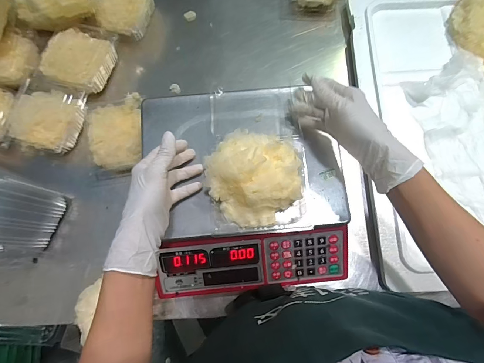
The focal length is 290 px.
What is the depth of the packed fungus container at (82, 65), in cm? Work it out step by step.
Endpoints: (45, 47), (112, 72)
Physical size ≈ 13.4 cm
Apparent size = √((112 − 45)² + (72 − 47)²) = 72 px
Distance from the camera = focal length × physical size ÷ apparent size = 290 × 13.4 ÷ 72 = 54.0 cm
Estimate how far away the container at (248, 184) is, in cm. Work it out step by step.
Endpoints: (204, 174), (303, 174)
Physical size ≈ 13.1 cm
Apparent size = 303 − 204 = 99 px
Distance from the camera = focal length × physical size ÷ apparent size = 290 × 13.1 ÷ 99 = 38.4 cm
